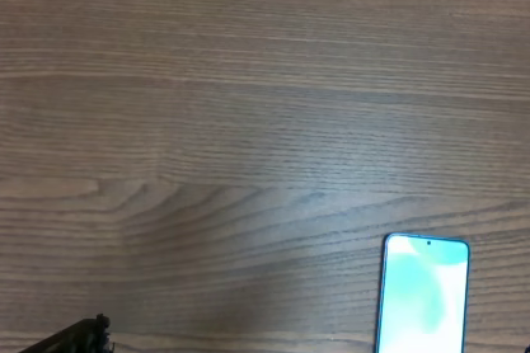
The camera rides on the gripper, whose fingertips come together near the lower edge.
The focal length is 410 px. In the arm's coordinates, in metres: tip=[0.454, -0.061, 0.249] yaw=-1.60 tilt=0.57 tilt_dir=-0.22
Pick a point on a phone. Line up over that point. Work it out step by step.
Phone: pixel (426, 260)
Where the gripper would land: (268, 269)
Error right in the image ≈ 0.133 m
Error up in the image ≈ 0.008 m
Image right, in the arm's axes = (cos(yaw), sin(yaw)) = (cos(-1.60), sin(-1.60)) = (-0.029, -1.000)
Image up, in the arm's axes = (-sin(yaw), cos(yaw)) = (1.000, -0.029)
Move = error right × image right + error up × image up = 0.133 × (-0.029, -1.000) + 0.008 × (1.000, -0.029) = (0.004, -0.133) m
Goal = tip + move = (0.454, -0.061) + (0.004, -0.133) = (0.458, -0.194) m
Distance to move = √(0.004² + (-0.133)²) = 0.133 m
Already lined up (within 0.02 m)? 0.133 ≥ 0.02, so no
